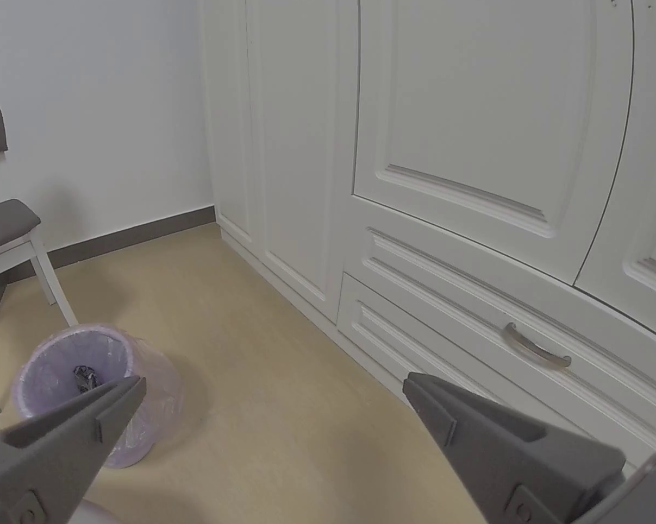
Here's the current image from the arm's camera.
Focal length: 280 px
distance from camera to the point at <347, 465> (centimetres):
52.0
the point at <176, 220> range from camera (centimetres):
126.4
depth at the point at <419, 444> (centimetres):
57.0
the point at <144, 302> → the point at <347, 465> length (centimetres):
80.3
